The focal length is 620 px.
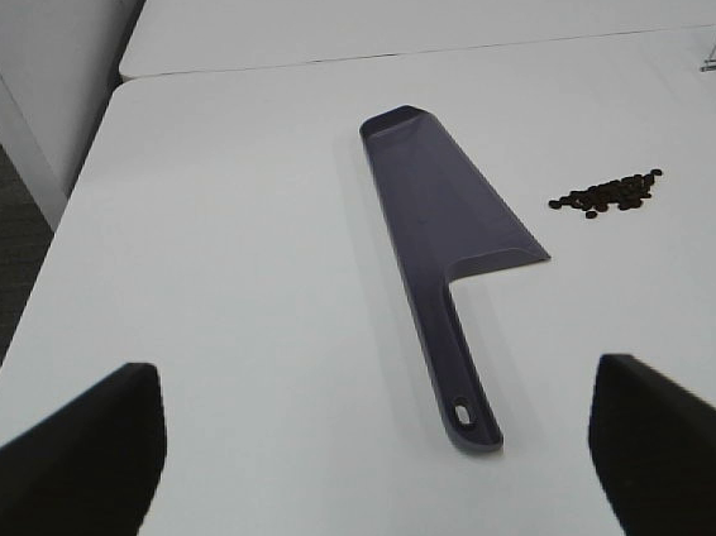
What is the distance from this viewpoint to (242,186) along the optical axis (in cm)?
54.9

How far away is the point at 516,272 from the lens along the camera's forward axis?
0.461m

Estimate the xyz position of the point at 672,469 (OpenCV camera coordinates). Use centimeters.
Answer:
(4.6, 2.9, 9.2)

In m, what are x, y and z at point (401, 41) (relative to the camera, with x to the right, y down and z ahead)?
(0.048, -0.252, 0.681)

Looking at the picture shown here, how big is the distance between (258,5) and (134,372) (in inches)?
29.06

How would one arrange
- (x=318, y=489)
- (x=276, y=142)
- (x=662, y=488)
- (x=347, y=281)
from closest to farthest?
1. (x=662, y=488)
2. (x=318, y=489)
3. (x=347, y=281)
4. (x=276, y=142)

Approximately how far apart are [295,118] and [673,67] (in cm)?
37.9

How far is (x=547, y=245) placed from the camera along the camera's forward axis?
475 mm

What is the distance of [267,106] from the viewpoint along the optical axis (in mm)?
622

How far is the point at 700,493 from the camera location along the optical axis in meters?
0.085

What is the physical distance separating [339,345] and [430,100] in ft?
0.959

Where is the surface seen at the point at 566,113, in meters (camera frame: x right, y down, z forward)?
(0.195, -0.146, 0.578)

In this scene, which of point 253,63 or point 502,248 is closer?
point 502,248

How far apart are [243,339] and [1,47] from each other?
0.301 m

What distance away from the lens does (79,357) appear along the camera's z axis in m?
0.444

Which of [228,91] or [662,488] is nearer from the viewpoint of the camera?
[662,488]

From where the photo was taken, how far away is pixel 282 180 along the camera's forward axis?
0.549 metres

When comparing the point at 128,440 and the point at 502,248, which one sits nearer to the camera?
the point at 128,440

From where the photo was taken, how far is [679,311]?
0.427 metres

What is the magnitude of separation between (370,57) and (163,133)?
231 millimetres

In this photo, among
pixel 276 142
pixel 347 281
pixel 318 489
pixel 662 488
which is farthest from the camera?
pixel 276 142

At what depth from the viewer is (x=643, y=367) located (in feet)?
0.360
